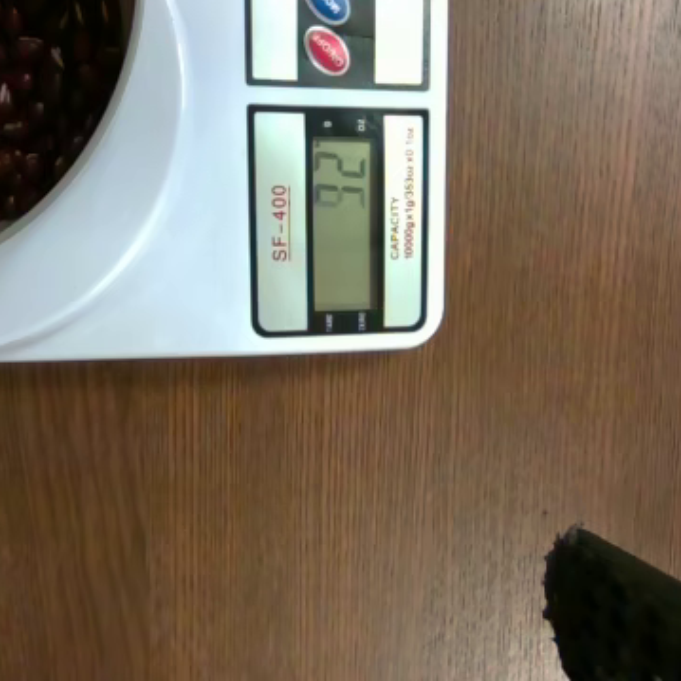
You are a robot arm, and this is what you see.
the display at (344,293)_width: 18 millimeters.
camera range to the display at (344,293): 192 millimeters.
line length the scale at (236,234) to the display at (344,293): 38 millimeters.
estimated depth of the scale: 184 millimeters.
